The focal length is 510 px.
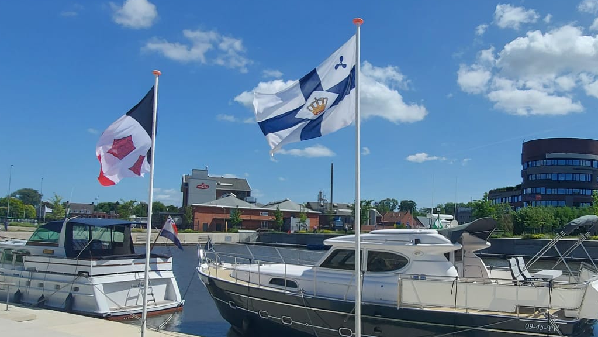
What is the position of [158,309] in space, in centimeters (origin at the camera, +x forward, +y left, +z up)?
(1923, 494, -516)

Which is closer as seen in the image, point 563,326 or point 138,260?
point 563,326

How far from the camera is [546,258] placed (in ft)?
135

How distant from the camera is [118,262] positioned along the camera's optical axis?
18.7m

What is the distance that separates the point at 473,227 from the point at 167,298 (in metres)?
12.7

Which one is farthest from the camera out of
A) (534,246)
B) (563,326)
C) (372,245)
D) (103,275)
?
(534,246)

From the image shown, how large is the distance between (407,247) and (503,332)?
2845 mm

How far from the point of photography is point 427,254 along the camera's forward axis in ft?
36.3

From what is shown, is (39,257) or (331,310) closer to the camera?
(331,310)

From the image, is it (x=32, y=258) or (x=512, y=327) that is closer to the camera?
(x=512, y=327)

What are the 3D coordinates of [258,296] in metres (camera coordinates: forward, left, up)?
(13.79, 1.00, -3.47)

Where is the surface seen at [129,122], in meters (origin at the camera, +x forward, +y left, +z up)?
(10.10, 3.01, 0.80)

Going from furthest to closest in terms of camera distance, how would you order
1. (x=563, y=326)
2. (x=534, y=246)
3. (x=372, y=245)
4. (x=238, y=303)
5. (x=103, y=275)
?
(x=534, y=246) → (x=103, y=275) → (x=238, y=303) → (x=372, y=245) → (x=563, y=326)

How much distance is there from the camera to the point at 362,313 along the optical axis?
11.1 metres

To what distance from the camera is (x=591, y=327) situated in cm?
890

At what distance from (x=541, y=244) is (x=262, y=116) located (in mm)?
51223

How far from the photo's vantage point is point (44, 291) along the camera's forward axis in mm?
18964

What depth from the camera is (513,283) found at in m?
9.91

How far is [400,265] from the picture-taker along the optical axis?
11.3 meters

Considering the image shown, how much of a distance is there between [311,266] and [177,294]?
24.7 ft

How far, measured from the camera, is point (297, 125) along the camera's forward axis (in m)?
7.67

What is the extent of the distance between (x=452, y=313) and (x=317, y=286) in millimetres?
3666

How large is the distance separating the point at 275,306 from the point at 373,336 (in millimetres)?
3172
